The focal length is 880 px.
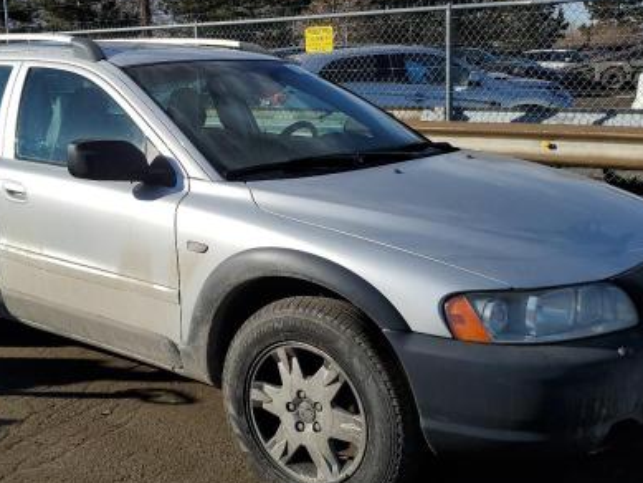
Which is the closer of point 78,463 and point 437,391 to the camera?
point 437,391

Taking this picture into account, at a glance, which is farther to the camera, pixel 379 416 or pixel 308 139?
pixel 308 139

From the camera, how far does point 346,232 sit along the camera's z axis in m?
3.07

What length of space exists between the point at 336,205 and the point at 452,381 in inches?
31.2

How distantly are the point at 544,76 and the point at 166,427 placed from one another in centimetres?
840

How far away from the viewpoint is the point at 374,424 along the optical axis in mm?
2953

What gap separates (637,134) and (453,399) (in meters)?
4.72

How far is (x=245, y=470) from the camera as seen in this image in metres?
3.54

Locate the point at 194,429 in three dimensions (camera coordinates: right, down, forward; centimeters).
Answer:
(-57, 84, 391)

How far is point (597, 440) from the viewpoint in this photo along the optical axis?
281 centimetres

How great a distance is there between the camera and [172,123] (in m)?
3.69

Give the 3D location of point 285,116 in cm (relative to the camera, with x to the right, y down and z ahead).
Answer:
(-18, -60, 425)

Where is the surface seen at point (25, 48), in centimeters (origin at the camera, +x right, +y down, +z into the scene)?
(-153, -100, 445)

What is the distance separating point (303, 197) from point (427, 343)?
79 cm

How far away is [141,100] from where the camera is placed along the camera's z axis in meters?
3.77

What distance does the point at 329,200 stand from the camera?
3.27 metres

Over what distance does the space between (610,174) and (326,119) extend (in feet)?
17.2

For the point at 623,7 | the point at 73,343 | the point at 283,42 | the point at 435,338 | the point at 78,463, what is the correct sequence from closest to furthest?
the point at 435,338, the point at 78,463, the point at 73,343, the point at 623,7, the point at 283,42

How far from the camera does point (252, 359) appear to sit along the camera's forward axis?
10.7ft

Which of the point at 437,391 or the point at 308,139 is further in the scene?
the point at 308,139

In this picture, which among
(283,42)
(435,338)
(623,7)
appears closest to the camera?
(435,338)

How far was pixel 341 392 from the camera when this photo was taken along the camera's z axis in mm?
3112

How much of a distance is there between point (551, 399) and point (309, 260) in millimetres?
899
